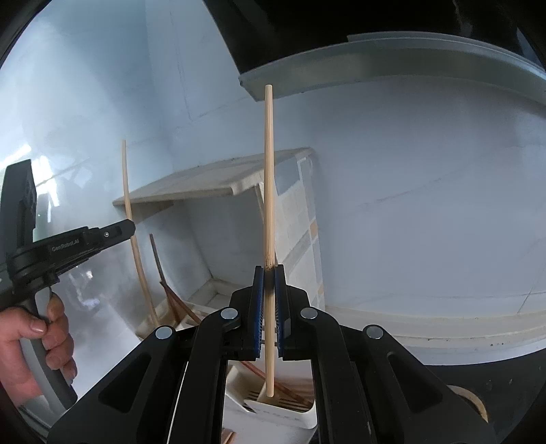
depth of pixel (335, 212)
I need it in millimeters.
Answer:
about 254 mm
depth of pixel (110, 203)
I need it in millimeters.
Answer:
about 277 mm
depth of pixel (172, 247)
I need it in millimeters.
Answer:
about 394 mm
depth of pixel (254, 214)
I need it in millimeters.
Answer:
about 324 mm
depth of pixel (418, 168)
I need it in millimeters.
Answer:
about 178 mm
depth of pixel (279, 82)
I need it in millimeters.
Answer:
about 140 mm
